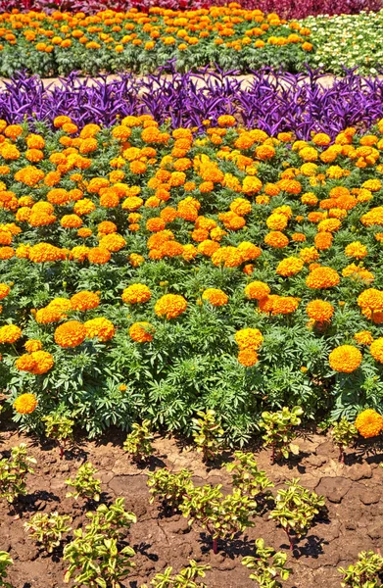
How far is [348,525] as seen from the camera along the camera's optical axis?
3.44 m

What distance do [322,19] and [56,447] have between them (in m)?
11.8

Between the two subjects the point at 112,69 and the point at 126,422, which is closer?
the point at 126,422

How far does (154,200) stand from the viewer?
4969 mm

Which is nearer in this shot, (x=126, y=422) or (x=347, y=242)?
(x=126, y=422)

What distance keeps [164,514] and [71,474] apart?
60cm

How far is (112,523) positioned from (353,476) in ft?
4.44

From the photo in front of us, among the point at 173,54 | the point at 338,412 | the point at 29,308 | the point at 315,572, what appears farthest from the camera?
the point at 173,54

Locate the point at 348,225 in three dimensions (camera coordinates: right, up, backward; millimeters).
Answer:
(1186, 515, -5070)

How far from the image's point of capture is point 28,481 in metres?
3.75

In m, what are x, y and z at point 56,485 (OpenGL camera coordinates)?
(-0.75, -1.06, -3.71)

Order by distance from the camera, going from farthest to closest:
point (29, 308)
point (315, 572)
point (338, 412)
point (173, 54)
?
1. point (173, 54)
2. point (29, 308)
3. point (338, 412)
4. point (315, 572)

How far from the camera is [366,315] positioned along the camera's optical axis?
13.1 ft

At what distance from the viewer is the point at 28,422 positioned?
3.93m

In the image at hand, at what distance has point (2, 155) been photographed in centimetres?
564

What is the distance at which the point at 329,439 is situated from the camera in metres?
3.95

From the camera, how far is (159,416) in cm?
395

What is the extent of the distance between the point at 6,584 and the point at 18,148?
14.1ft

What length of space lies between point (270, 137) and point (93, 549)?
4.30 metres

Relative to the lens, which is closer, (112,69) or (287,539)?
(287,539)

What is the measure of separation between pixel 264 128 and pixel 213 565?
15.2 feet

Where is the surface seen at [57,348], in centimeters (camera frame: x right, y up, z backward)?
(-80, -33, -401)

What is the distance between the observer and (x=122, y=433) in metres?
4.02
